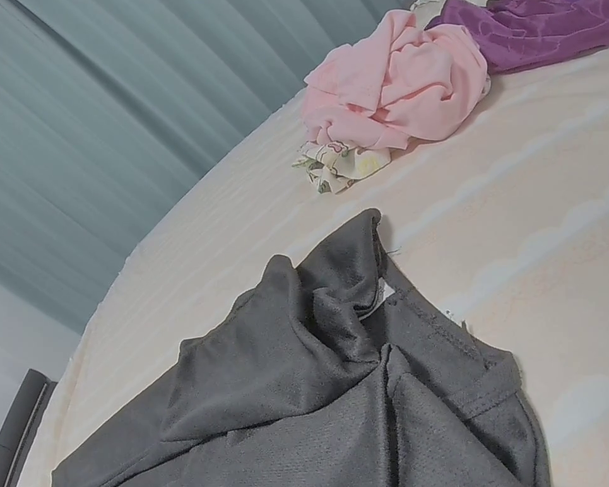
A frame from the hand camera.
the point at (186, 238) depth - 723 mm
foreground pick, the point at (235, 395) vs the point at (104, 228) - the point at (235, 395)
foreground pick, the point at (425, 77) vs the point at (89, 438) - the point at (425, 77)
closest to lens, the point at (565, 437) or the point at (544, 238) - the point at (565, 437)
